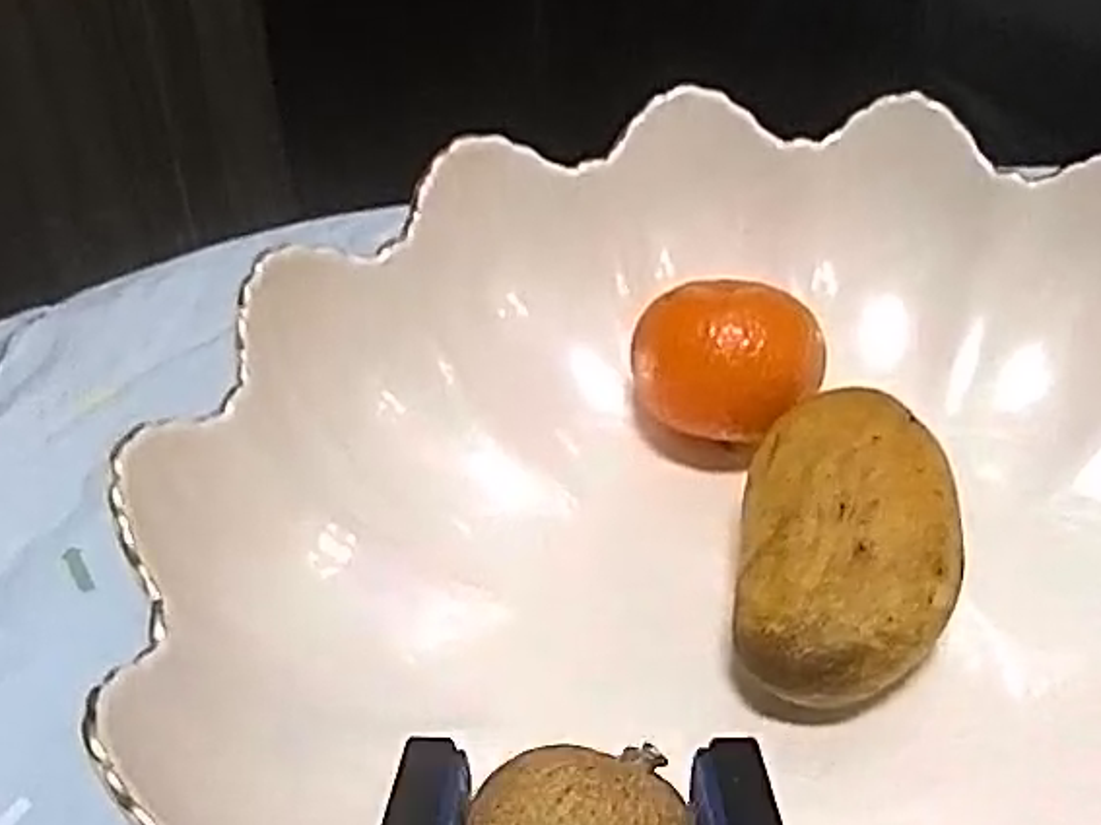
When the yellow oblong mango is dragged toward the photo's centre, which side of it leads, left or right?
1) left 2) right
1
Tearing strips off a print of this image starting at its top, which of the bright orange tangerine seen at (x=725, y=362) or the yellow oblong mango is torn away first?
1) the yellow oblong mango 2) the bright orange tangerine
2
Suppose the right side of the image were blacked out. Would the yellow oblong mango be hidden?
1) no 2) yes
2
